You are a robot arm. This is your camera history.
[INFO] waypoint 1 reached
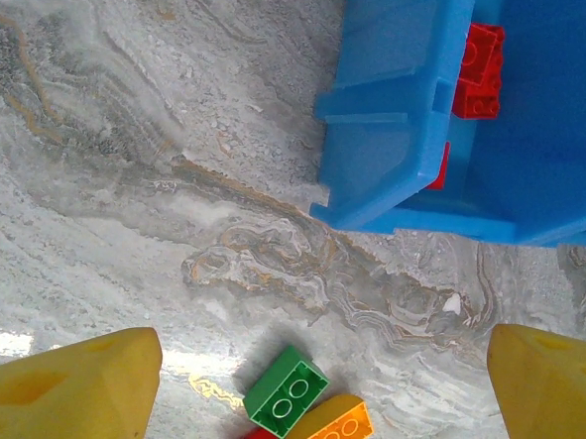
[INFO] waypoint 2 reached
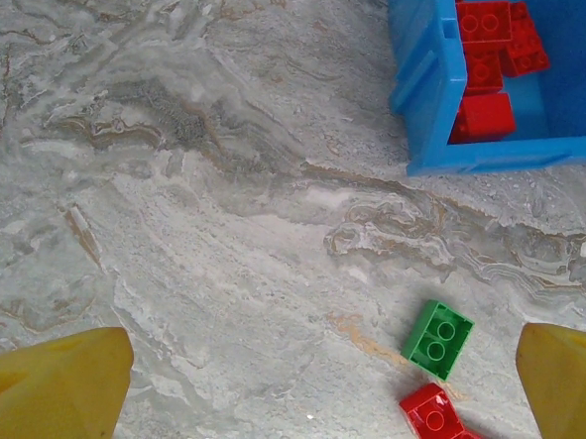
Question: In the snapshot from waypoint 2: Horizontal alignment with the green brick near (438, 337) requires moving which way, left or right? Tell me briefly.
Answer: Going by the photo, right.

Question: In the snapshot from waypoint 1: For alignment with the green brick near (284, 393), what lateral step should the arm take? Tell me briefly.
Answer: I'd say 2.4 cm to the left.

